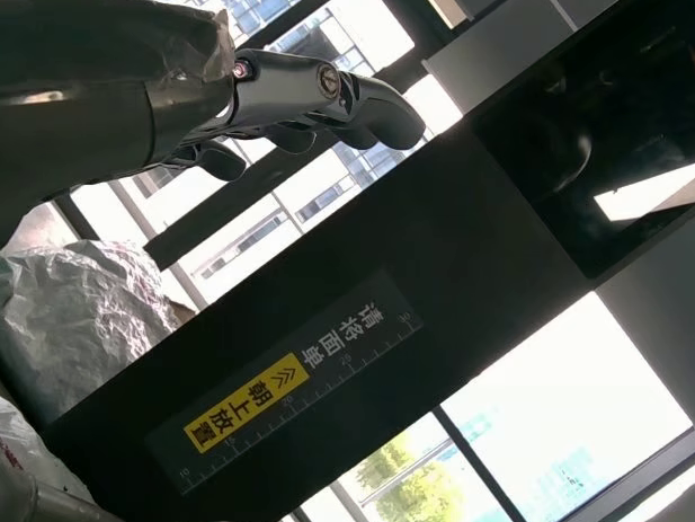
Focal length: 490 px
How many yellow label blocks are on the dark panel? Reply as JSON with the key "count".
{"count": 1}
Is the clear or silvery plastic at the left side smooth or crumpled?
The plastic at the left is crumpled.
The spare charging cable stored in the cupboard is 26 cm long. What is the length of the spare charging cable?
The spare charging cable is 26 cm long.
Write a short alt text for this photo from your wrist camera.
A tilted view shows a robotic hand beside a dark panel with a ruler scale and Chinese text, with bright windows behind.
Please report the distance between the lens and the point at (390, 286). Reply in plain English.
It's roughly 29 centimeters from the lens.
distance camera the point at (451, 271)
Reply in plain English.
The camera is 29 centimeters from the point at (451, 271).
